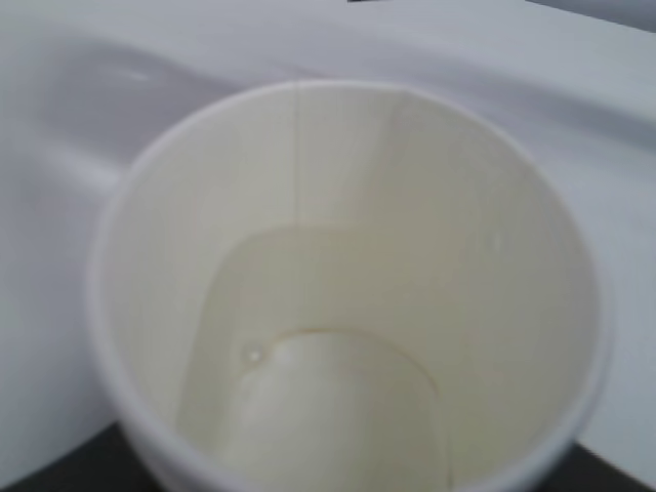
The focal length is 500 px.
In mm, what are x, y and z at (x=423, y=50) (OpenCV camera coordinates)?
(74, -138, 393)

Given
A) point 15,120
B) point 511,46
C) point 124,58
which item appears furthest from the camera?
point 511,46

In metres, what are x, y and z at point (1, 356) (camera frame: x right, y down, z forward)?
(-0.094, 0.037, 0.147)

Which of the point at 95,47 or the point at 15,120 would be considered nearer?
the point at 15,120

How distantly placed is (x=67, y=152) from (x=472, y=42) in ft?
1.072

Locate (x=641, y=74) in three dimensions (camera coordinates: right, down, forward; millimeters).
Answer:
(252, -125, 409)

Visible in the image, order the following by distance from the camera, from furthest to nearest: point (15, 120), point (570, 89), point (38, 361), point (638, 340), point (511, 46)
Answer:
1. point (511, 46)
2. point (570, 89)
3. point (15, 120)
4. point (638, 340)
5. point (38, 361)

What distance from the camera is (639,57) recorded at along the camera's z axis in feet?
1.453

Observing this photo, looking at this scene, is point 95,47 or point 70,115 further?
point 95,47

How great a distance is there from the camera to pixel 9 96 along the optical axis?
26.2 centimetres

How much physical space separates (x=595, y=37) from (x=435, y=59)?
0.200 m

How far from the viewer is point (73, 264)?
0.178 metres

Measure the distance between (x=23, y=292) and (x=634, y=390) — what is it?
7.89 inches

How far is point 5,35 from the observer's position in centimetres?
32.0

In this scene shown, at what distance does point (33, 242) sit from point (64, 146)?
6.8 cm

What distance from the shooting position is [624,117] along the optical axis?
336 mm

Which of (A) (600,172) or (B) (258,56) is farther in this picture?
(B) (258,56)

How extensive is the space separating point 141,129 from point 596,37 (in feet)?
1.406

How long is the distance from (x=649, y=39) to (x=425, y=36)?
0.245 metres

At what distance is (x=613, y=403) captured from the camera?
0.158m

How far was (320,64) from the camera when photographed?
1.143ft

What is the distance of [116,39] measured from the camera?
13.22 inches

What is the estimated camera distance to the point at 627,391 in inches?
6.41
